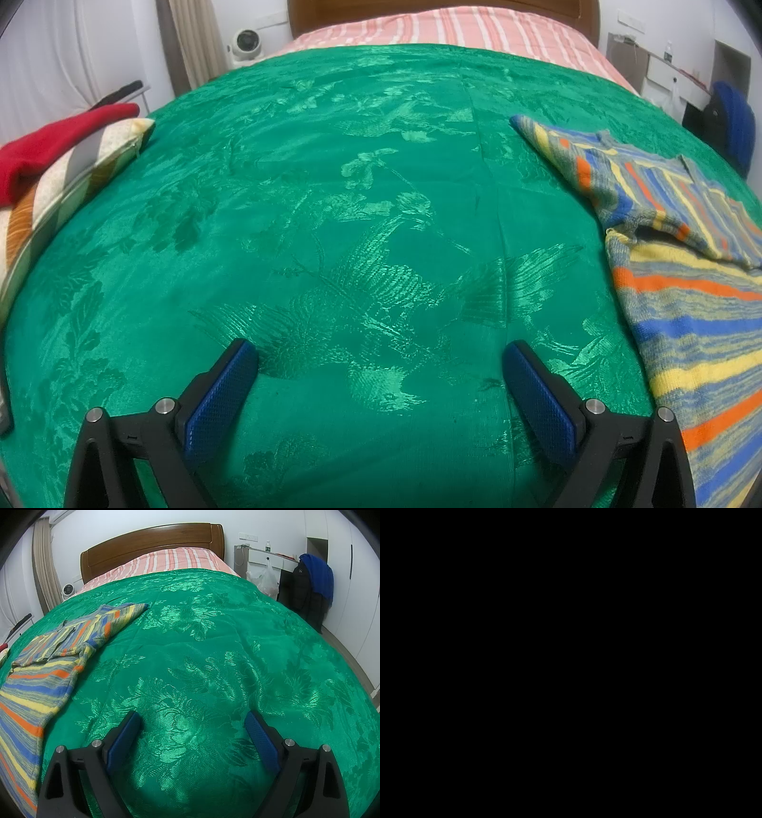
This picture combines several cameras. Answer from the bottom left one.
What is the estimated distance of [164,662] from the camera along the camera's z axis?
0.472ft

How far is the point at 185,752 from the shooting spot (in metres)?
0.083

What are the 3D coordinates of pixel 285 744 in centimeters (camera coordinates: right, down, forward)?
(5.1, 3.9, 6.0)

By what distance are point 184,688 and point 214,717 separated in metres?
0.036

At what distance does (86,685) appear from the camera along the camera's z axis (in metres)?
0.124

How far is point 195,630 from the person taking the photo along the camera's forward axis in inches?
7.19

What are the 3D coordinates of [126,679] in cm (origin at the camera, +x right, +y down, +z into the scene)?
(-6.0, 0.7, 12.9)

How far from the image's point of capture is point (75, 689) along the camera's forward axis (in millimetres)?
120

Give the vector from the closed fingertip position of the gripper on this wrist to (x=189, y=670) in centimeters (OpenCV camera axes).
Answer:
(-0.3, -3.8, 0.6)

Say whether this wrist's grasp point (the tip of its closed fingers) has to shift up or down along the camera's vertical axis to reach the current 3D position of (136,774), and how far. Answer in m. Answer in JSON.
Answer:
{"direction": "down", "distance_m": 0.029}

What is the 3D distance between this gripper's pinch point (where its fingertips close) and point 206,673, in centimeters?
3.7

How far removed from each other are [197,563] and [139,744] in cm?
139.2

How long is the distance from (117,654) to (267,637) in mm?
184

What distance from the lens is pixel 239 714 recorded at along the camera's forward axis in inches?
3.93

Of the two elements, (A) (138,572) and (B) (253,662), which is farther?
(A) (138,572)

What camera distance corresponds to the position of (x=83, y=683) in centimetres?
12.6

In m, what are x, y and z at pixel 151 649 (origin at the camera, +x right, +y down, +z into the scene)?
(-0.046, -0.026, 0.161)

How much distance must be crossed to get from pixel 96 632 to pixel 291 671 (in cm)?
26.5

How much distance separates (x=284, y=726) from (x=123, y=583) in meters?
0.821

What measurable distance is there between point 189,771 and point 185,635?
148 millimetres

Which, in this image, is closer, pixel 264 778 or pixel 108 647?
pixel 264 778

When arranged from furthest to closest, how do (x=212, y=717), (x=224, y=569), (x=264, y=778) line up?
(x=224, y=569) → (x=212, y=717) → (x=264, y=778)

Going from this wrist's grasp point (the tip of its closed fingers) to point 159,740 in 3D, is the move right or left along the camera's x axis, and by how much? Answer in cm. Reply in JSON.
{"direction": "left", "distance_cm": 2.3}

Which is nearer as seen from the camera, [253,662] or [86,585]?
[253,662]

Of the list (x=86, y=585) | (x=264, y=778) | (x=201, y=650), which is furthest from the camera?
(x=86, y=585)

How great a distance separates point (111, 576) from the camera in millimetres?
1177

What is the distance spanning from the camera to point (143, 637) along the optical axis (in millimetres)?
182
